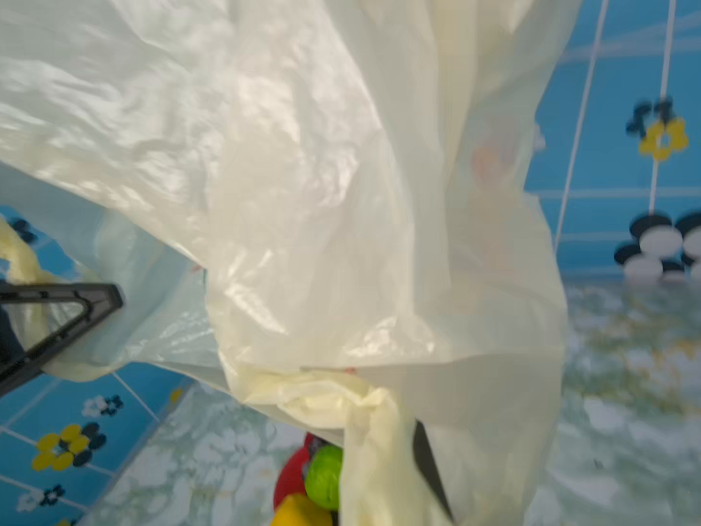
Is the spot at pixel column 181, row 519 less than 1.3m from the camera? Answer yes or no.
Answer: yes
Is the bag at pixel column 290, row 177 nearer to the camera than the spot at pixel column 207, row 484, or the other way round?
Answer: the bag at pixel column 290, row 177
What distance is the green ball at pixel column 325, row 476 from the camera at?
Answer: 0.389m
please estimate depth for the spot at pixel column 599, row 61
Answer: 0.357m
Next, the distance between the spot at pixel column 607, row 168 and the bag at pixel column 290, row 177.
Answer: 0.540m
